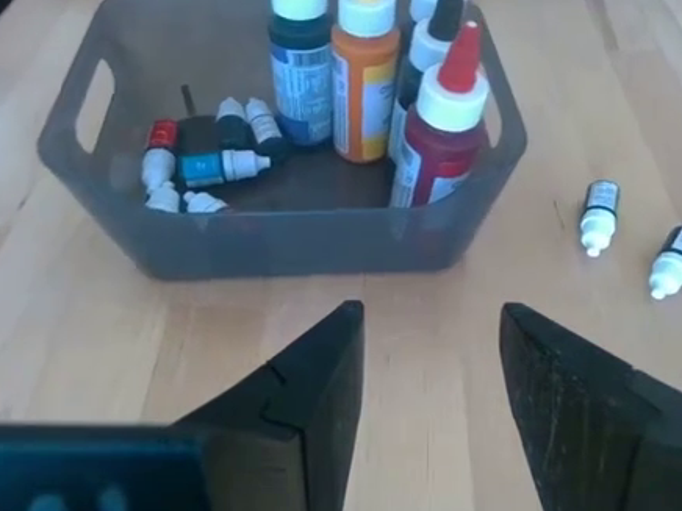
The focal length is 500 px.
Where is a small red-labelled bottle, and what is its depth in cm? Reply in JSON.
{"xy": [443, 127], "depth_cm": 20.2}
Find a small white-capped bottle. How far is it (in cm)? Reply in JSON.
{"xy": [603, 189], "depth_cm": 28.4}
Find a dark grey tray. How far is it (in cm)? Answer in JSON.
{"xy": [175, 33], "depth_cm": 26.9}
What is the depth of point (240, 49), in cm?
28.3
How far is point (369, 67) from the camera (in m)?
0.247
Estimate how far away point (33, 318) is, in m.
0.231
